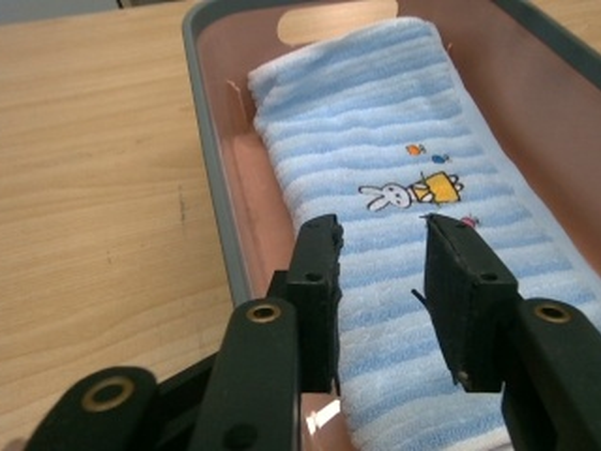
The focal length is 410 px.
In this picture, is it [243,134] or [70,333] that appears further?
[243,134]

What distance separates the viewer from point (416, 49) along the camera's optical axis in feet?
0.864

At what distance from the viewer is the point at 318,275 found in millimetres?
80

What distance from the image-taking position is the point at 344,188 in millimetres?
225

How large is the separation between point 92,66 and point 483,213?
338 millimetres

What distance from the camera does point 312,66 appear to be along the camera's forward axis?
0.857 feet

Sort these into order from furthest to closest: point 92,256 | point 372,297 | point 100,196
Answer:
point 100,196
point 92,256
point 372,297

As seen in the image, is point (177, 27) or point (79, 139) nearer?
point (79, 139)

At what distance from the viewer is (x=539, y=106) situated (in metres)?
0.224

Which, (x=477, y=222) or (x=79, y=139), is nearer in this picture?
(x=477, y=222)

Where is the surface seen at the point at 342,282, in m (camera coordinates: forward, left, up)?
(0.193, -0.020, -0.027)

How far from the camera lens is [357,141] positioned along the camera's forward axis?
25.1cm

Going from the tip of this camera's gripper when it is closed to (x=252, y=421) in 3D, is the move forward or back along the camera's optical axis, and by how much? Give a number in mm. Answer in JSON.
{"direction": "back", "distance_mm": 62}

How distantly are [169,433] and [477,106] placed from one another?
0.285m

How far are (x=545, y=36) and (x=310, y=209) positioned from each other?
161mm

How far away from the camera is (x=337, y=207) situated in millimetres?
217

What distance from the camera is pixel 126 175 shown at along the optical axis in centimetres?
28.0

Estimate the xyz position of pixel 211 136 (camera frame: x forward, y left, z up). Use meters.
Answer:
(0.162, 0.034, 0.035)

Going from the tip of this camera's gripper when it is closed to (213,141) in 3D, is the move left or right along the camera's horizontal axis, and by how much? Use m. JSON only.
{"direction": "left", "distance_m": 0.054}

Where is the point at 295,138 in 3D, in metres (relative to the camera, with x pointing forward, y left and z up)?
(0.254, 0.002, 0.054)

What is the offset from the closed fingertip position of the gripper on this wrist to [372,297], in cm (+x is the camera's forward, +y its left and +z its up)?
(7.6, -1.3, -2.6)

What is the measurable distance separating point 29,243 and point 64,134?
9.7 cm

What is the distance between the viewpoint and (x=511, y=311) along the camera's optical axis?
7.2 cm

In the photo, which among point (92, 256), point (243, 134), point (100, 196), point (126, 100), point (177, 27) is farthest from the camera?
point (177, 27)

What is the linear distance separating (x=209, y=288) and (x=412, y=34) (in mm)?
204

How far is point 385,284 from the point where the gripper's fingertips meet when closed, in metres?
0.085

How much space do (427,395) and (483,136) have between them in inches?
6.75
